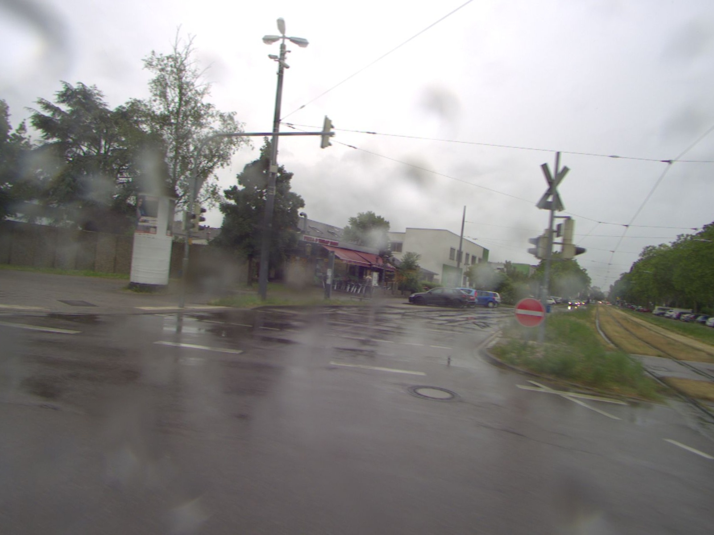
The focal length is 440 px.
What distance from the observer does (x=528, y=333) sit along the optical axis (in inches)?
574

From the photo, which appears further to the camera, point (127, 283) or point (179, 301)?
point (127, 283)

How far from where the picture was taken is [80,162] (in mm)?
52170

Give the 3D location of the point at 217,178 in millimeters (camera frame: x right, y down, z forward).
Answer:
(-8305, -5076, 26133)

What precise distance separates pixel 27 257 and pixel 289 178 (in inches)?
604

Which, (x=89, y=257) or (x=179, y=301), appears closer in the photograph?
(x=179, y=301)

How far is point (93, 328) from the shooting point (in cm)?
815

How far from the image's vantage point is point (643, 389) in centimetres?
755

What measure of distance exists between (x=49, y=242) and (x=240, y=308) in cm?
1683

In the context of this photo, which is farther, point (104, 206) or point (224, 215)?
point (104, 206)

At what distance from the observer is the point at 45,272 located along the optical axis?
68.6 ft

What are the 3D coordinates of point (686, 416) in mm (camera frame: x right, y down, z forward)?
(4798, 2093, 6474)

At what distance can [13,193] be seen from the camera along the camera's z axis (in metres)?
21.3

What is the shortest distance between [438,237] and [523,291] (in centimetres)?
1392

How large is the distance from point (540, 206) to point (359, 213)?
3367cm

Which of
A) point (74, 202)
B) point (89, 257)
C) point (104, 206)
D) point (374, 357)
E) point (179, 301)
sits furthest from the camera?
point (104, 206)

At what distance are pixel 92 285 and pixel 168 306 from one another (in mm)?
6556

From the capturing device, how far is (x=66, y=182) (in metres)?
42.9

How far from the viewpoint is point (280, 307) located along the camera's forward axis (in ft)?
54.9

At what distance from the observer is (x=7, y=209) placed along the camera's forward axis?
2189cm

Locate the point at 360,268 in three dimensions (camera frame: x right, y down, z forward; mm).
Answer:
(301, 137, 42601)

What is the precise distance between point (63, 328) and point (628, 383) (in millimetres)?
10366

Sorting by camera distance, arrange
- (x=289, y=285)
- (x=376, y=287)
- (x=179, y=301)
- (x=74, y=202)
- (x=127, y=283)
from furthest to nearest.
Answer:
1. (x=74, y=202)
2. (x=376, y=287)
3. (x=289, y=285)
4. (x=127, y=283)
5. (x=179, y=301)
